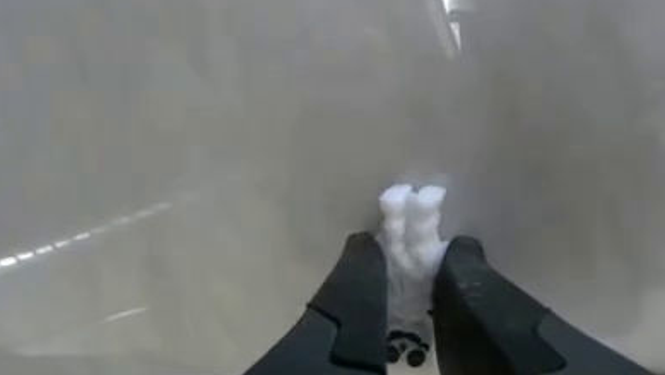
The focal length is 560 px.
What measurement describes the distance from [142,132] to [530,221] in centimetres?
7.4

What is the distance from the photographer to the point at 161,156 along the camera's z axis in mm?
109

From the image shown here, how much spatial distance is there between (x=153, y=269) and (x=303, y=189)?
0.127 feet

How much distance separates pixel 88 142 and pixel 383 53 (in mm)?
63

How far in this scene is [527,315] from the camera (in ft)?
0.238

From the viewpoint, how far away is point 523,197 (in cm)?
8.9

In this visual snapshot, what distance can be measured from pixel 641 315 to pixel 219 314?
3.08 inches

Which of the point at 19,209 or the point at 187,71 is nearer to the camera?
the point at 187,71

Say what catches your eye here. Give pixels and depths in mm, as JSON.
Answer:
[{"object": "white trinket", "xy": [412, 220], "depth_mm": 95}]

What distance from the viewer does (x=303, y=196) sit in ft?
0.333

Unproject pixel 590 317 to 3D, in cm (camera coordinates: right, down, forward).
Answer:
(4.4, 2.2, 9.0)

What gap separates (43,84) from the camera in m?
0.114

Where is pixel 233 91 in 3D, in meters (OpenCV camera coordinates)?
(-0.018, -0.017, 0.101)

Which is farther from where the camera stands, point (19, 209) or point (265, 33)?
point (19, 209)

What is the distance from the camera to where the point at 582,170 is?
0.279ft

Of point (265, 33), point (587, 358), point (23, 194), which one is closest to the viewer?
point (587, 358)

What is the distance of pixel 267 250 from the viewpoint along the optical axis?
107 millimetres

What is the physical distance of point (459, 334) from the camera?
8.2 centimetres
